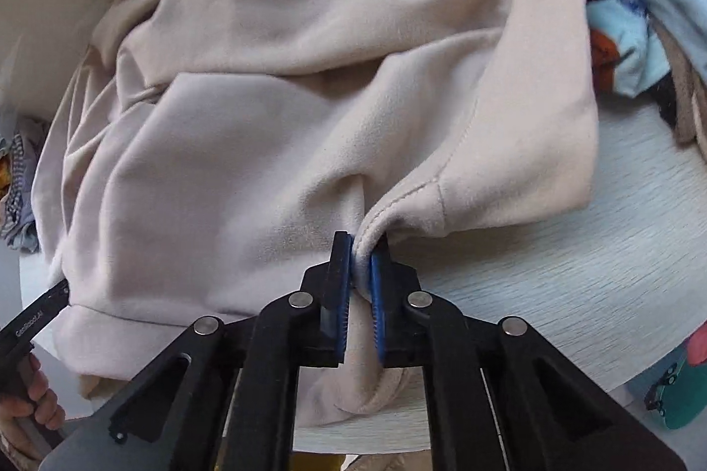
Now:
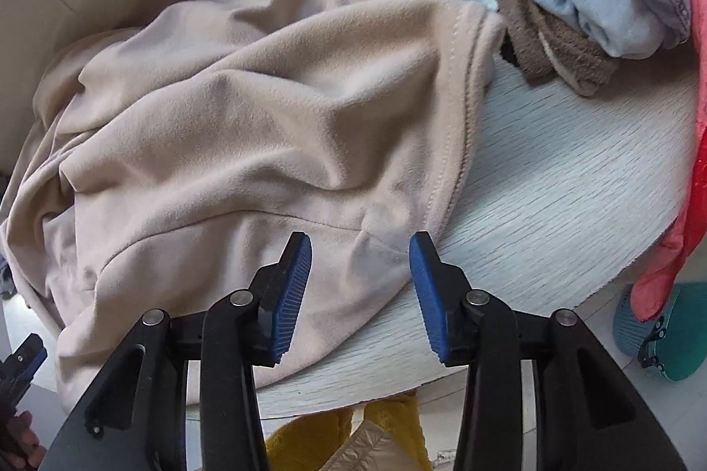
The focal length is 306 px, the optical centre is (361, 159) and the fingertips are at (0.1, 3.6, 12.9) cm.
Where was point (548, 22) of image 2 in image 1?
[705, 97]
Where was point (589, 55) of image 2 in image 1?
out of view
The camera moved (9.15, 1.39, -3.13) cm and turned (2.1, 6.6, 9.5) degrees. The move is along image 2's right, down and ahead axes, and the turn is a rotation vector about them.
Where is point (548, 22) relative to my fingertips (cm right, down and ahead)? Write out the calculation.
Match in image 1: (705, 97)
Lens distortion: too large to triangulate
Depth ~ 16.1 cm
Right of the camera ~ 12.5 cm
Down from the camera ~ -9.2 cm
Offset = (right, down, depth) - fingertips = (12.5, -9.2, 16.1) - (0.1, 3.6, 12.9) = (12.4, -12.8, 3.2) cm
Would closing now pinch that exact spot? no
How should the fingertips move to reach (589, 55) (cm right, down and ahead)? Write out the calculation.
Match in image 1: out of view, so can't triangulate
Depth ~ 15.0 cm
Right of the camera ~ 14.9 cm
Down from the camera ~ -6.8 cm
Offset = (right, down, depth) - fingertips = (14.9, -6.8, 15.0) - (0.1, 3.6, 12.9) = (14.8, -10.4, 2.1) cm
Would closing now pinch that exact spot? no
